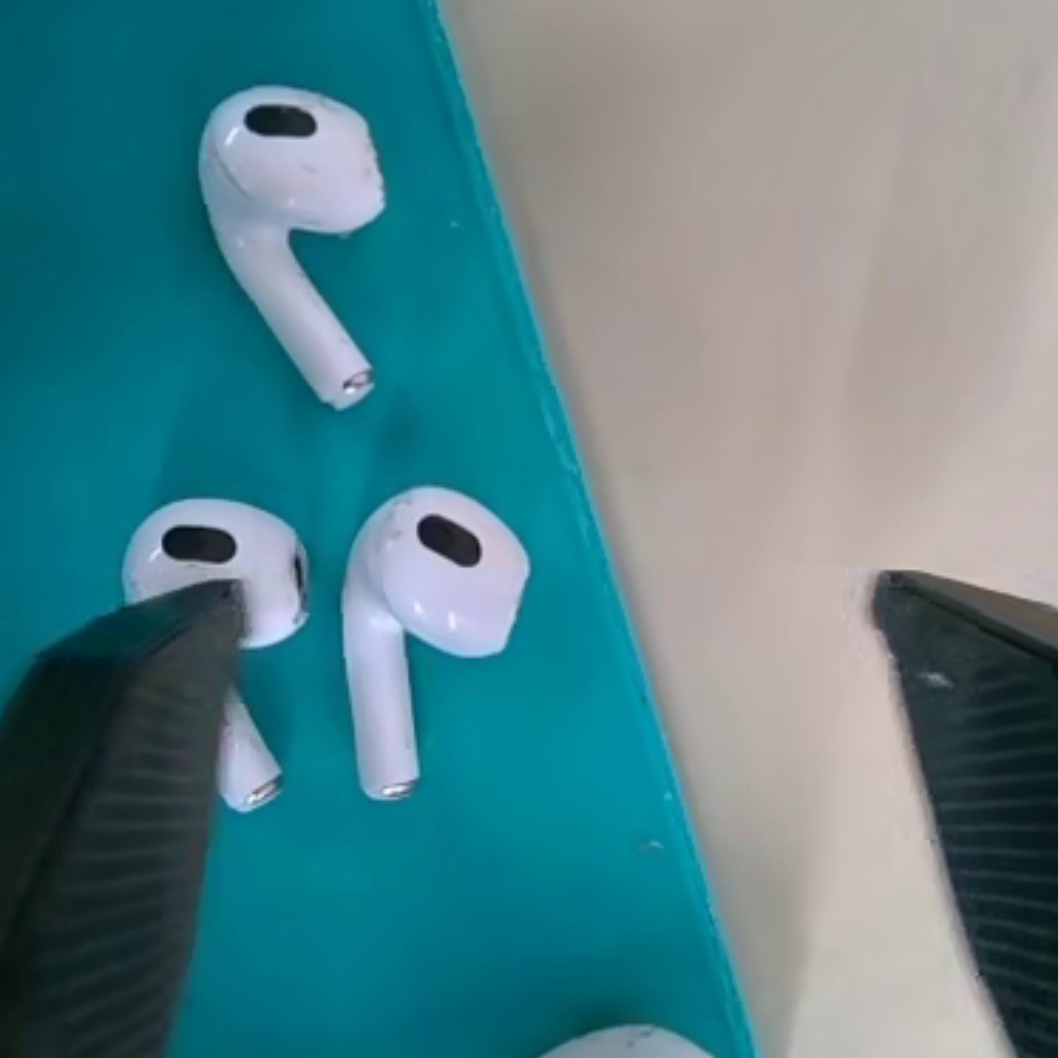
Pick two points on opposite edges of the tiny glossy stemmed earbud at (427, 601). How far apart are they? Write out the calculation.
Actual size ~ 4.1 cm
Opposite edges: (365, 789), (463, 495)
Size in the image = sqrt((463 - 365)**2 + (789 - 495)**2) = 310 px
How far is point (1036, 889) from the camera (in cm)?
7.6
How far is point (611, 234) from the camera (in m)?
0.149
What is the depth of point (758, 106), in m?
0.149
